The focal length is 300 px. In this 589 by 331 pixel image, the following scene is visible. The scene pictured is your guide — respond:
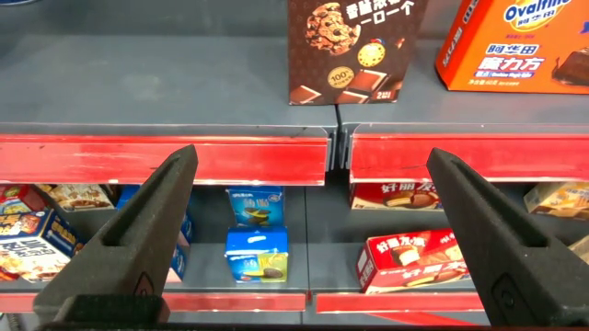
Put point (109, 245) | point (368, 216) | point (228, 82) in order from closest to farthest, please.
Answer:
point (109, 245)
point (228, 82)
point (368, 216)

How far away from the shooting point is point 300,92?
23.1 cm

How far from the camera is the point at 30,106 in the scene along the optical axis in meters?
0.244

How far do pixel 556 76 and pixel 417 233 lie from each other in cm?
28.6

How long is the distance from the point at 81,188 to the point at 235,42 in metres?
0.449

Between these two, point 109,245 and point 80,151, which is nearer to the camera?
point 109,245

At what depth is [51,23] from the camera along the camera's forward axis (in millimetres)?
331

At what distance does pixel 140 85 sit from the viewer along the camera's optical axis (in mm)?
261

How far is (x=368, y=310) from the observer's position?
0.520 meters

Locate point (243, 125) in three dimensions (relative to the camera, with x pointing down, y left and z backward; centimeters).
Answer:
(-3.0, 3.7, -22.6)

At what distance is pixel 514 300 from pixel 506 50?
0.691 feet

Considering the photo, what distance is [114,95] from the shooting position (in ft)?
0.828

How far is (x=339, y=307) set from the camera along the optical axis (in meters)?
0.518

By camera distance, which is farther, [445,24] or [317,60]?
[445,24]

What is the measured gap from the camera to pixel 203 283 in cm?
51.0

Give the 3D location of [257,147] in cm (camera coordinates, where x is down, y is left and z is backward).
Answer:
(-1.3, 2.6, -22.2)

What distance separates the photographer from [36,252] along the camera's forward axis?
1.445 feet

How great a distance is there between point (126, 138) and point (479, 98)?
0.909ft

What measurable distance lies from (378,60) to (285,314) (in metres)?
0.476

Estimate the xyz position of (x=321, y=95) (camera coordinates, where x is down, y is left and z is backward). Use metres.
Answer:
(-0.054, -0.022, -0.232)

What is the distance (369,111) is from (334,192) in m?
0.397

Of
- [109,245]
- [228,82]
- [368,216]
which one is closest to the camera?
[109,245]

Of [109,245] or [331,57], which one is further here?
[331,57]
